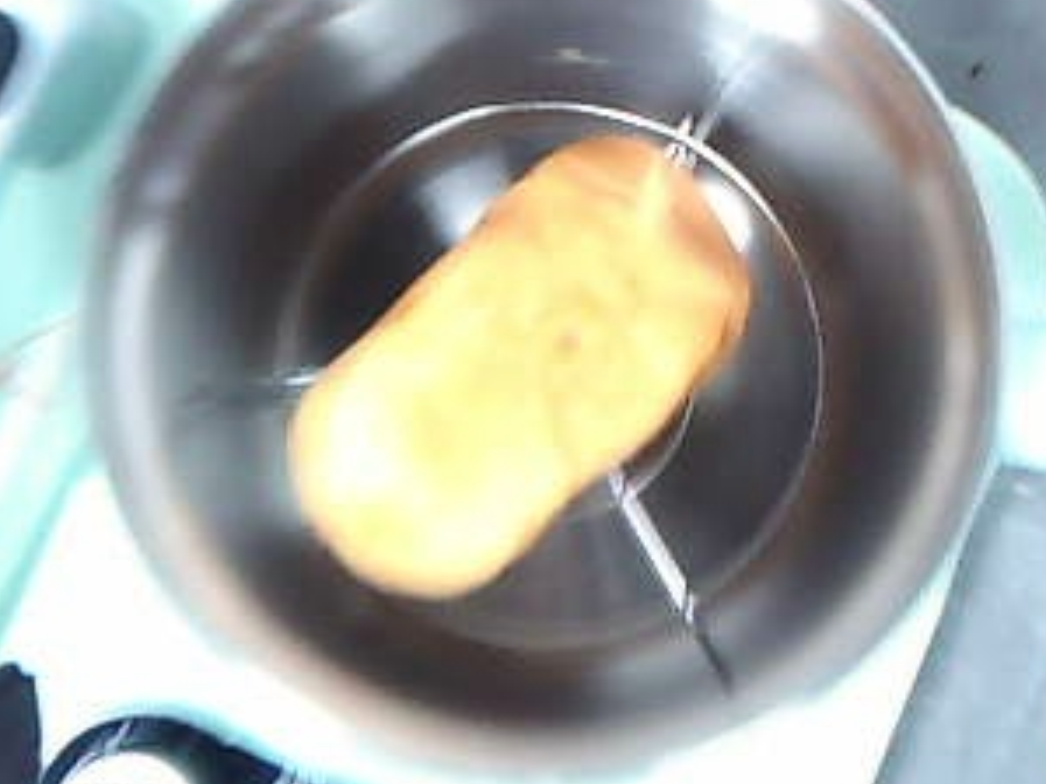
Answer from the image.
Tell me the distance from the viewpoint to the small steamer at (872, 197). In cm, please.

26.3 centimetres

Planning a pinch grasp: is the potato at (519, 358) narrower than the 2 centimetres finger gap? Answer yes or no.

No

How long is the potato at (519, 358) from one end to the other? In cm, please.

8.8 centimetres

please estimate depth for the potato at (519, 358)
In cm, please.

26.1 centimetres

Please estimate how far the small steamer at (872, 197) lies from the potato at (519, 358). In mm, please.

65 millimetres

